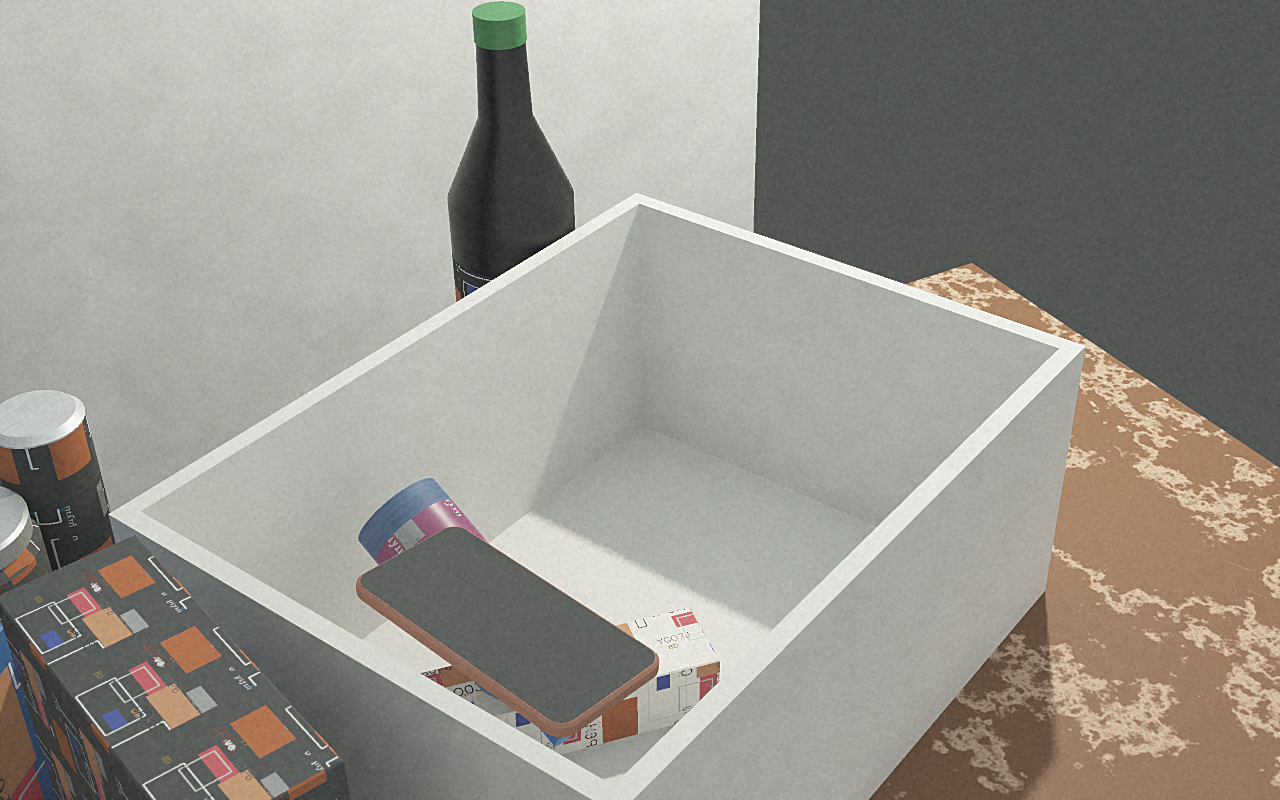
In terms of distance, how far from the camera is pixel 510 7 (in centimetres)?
92.1

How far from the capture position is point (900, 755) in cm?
84.7

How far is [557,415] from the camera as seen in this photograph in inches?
39.82

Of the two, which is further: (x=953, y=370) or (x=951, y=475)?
(x=953, y=370)

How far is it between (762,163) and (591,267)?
2.196m

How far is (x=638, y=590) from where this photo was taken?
960 millimetres

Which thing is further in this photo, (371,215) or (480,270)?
(371,215)

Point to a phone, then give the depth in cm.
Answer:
(509, 630), 75.2 cm

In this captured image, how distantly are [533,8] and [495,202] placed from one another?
456 millimetres

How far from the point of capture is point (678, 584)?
3.163ft

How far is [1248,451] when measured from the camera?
1.070 metres

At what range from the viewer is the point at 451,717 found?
64.7cm

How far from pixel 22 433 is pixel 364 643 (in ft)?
0.984

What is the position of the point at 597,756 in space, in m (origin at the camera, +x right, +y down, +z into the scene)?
(-0.022, 0.186, 0.852)

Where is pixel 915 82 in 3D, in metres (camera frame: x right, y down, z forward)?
(0.580, -0.668, 3.440)

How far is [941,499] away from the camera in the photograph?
30.17 inches

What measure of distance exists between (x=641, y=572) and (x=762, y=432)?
12.6 centimetres

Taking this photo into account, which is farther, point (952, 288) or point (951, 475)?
point (952, 288)
